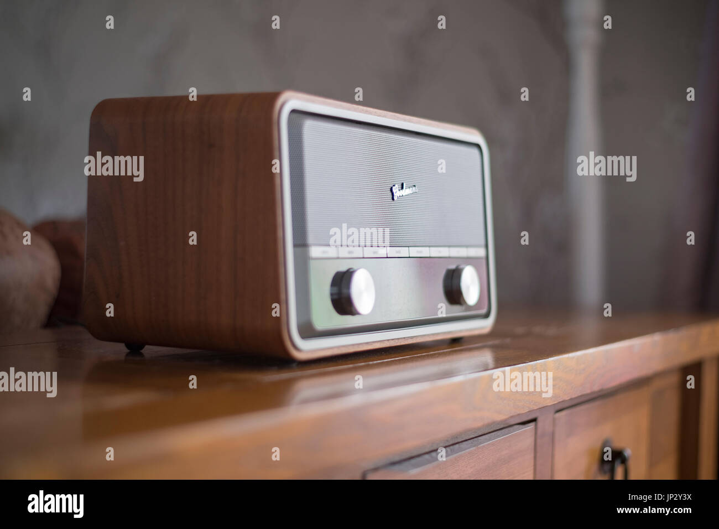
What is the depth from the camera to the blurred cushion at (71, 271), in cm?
84.1
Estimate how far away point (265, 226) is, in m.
0.530
